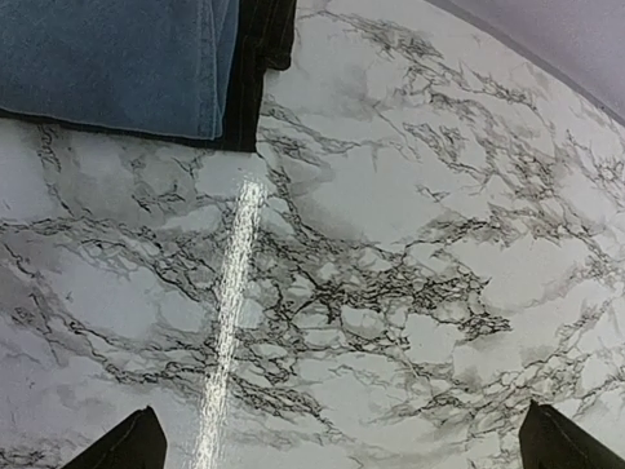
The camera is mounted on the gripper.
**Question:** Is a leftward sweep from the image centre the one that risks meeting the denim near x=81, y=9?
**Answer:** yes

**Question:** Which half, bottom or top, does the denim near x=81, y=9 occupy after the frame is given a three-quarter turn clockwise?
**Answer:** bottom

